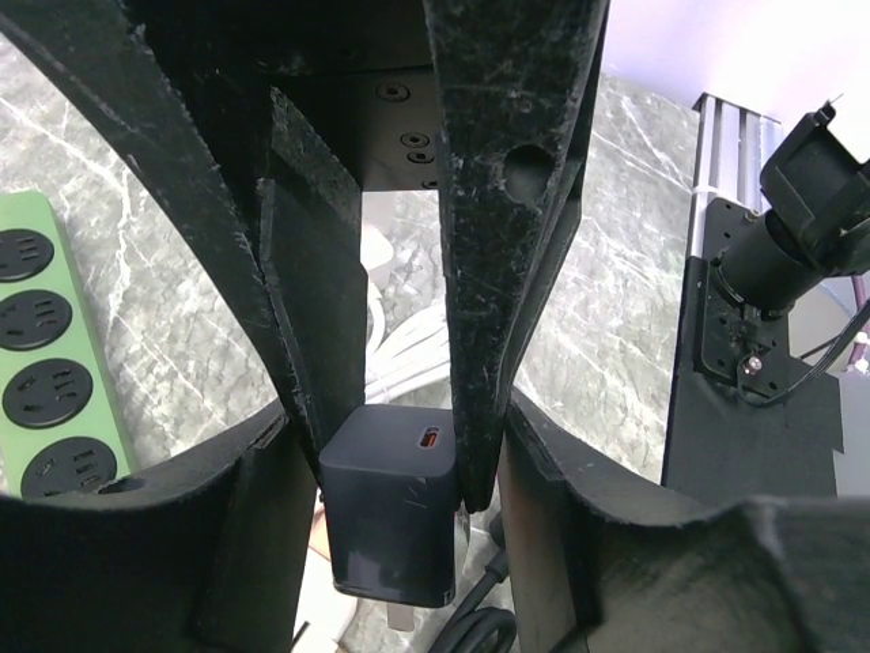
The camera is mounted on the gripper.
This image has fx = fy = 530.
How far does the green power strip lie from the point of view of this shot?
9.4 in
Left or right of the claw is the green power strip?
left
